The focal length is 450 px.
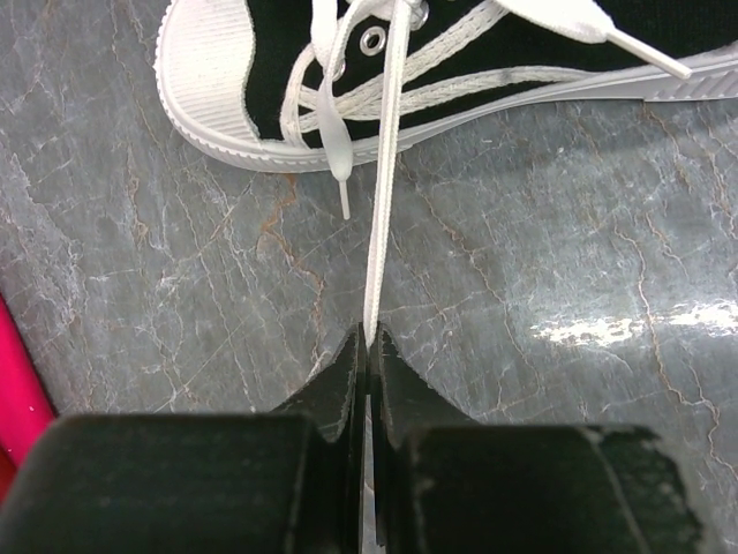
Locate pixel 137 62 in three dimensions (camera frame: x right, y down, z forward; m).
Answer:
(-0.116, -0.106, 0.219)

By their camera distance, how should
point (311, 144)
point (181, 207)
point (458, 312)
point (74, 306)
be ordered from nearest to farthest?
point (311, 144)
point (458, 312)
point (181, 207)
point (74, 306)

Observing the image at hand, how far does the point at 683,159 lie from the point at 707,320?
0.059 metres

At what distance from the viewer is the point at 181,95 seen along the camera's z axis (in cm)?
16.9

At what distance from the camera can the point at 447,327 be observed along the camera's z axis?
0.189 metres

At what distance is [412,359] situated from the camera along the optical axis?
0.194m

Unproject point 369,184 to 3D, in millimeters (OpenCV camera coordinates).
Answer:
(-3, -40, 193)

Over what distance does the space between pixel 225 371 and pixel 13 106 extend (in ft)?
0.607

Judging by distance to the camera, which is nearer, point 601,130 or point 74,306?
point 601,130

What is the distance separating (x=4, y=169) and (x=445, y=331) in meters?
0.254

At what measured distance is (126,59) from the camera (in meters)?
0.220

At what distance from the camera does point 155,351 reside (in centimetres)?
22.8

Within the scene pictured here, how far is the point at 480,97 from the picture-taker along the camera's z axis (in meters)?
0.135

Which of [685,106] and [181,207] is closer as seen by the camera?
[685,106]

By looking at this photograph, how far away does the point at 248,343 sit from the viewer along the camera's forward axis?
8.43 inches

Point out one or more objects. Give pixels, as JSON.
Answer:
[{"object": "taut lace", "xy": [383, 219]}]

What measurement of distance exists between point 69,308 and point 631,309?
271 mm

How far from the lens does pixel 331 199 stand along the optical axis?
0.198m
